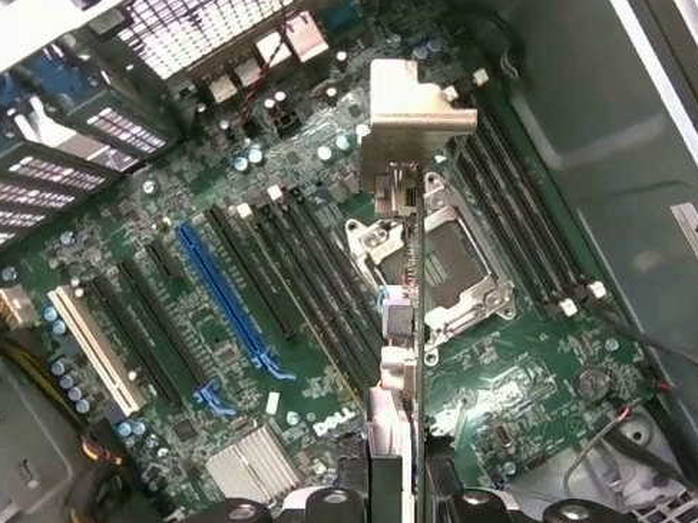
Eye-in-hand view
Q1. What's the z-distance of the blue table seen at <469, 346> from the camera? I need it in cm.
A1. Not in view

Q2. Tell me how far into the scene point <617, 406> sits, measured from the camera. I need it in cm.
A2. 34.3 centimeters

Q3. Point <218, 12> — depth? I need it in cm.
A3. 26.8 centimeters

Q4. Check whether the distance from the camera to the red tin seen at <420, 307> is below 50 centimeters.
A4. Not in frame

